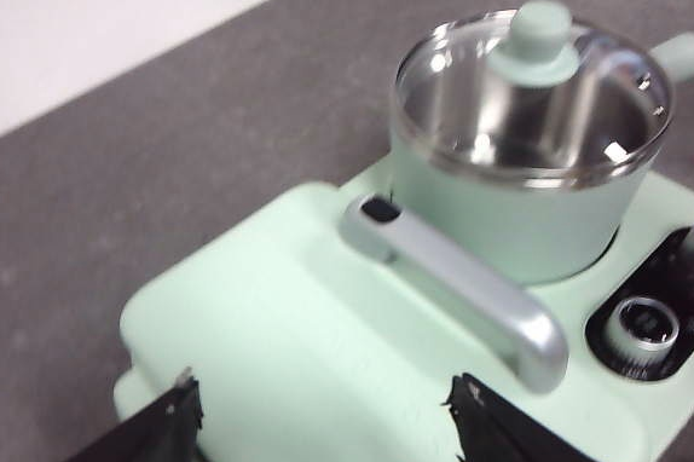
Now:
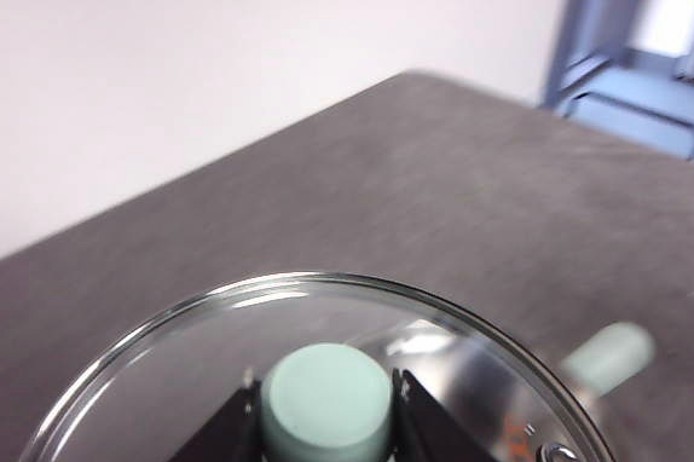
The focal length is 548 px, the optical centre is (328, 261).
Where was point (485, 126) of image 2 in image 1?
out of view
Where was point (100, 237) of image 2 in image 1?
[223, 42]
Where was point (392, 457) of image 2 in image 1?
moved
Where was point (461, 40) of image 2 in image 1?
out of view
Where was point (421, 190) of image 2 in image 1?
out of view
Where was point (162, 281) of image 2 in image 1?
[278, 71]
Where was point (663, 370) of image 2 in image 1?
out of view
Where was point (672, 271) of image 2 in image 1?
out of view
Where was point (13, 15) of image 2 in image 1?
out of view
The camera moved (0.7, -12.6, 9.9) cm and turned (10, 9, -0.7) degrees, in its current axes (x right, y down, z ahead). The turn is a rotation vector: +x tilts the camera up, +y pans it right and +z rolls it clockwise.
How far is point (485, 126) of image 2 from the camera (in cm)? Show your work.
In image 1: out of view, so can't triangulate
Estimated depth ≈ 78.6 cm
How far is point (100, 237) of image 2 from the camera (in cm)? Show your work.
In image 1: (223, 42)
Lens distortion: small
With the camera's turn undone = (223, 42) rotated by (-10, -9, 0.7) degrees = (140, 138)
Parallax in y = 138 - 237 = -99 px
Pixels from centre = 138 - 261 = -123 px
Depth = (focal length × move down - pixels from centre × move ahead) / parallax = (548 × (-12.6) - (-123) × 9.9) / (-99) = (-6904.8 - (-1217.7)) / (-99) = -5687.1 / (-99) = 57.4 cm
